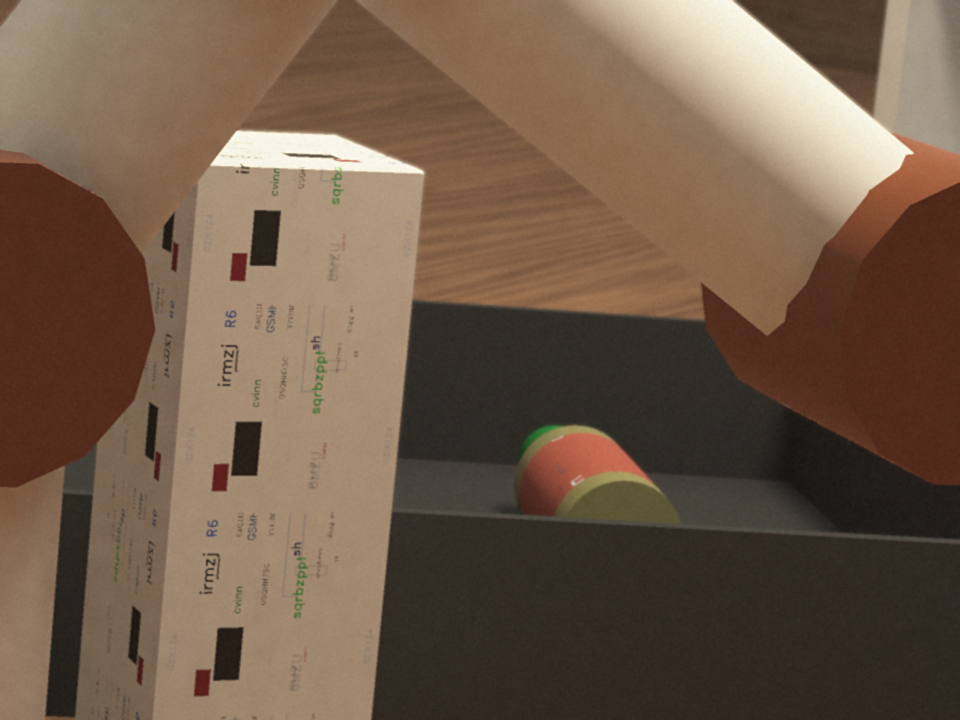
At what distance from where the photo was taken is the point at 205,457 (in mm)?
958

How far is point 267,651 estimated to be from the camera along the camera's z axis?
3.215 feet

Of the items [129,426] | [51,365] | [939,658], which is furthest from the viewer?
[939,658]

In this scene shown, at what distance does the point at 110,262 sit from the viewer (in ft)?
2.658

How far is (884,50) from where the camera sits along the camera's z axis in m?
2.166

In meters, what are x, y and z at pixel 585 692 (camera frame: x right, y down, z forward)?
(0.035, 0.111, 1.108)

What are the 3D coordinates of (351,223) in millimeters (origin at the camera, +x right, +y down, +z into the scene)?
(-37, -40, 961)

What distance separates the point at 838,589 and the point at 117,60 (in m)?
0.397

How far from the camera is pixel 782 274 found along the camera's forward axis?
85.8 centimetres

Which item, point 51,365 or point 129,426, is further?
point 129,426

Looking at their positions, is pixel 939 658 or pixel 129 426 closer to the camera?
pixel 129 426

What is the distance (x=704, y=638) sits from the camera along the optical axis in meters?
1.111

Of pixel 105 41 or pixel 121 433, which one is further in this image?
pixel 121 433

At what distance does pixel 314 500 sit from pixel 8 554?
0.158 m

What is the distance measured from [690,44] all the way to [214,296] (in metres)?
0.178

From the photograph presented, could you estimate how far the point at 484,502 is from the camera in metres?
1.423

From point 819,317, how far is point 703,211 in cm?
4.1

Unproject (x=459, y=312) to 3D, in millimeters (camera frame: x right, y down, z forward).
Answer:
(-9, -21, 1481)

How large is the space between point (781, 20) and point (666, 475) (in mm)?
2178

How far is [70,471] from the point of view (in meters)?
1.402

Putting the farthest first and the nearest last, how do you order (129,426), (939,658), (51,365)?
(939,658) → (129,426) → (51,365)

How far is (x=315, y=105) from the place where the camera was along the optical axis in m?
2.801

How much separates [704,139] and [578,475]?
0.457 meters
